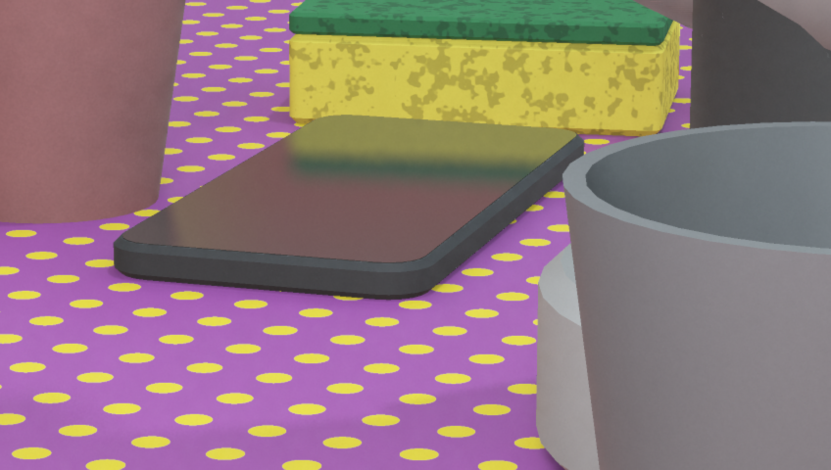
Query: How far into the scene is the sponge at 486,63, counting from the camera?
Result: It's 849 mm away.
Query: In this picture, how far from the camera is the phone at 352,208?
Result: I'd say 729 mm.
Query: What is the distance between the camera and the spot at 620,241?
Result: 391 mm or so.
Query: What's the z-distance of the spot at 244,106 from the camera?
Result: Approximately 886 mm.
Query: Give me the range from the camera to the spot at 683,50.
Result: Looks like 974 mm.
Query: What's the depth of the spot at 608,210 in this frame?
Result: 395 mm or so.
